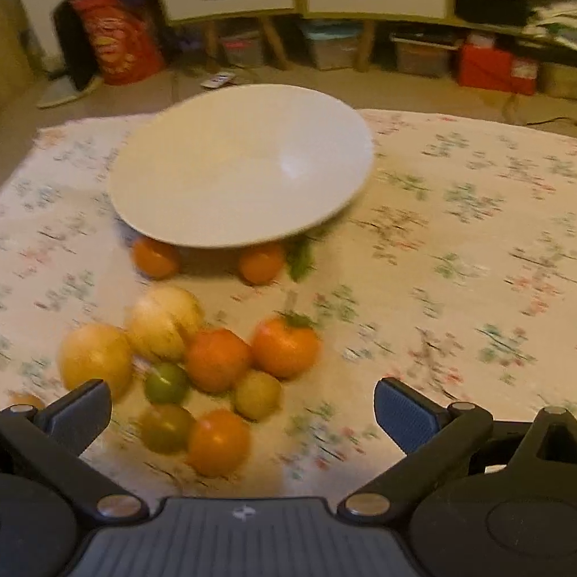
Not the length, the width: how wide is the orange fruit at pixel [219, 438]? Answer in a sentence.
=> From the image, the width of the orange fruit at pixel [219, 438] is estimated at 0.03m.
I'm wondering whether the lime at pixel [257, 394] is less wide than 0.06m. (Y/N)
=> Y
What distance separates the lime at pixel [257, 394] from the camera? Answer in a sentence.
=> The distance between the lens and the lime at pixel [257, 394] is 0.22m.
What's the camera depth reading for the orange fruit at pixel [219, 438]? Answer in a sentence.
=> From the viewpoint of this photo, the orange fruit at pixel [219, 438] is 0.20m away.
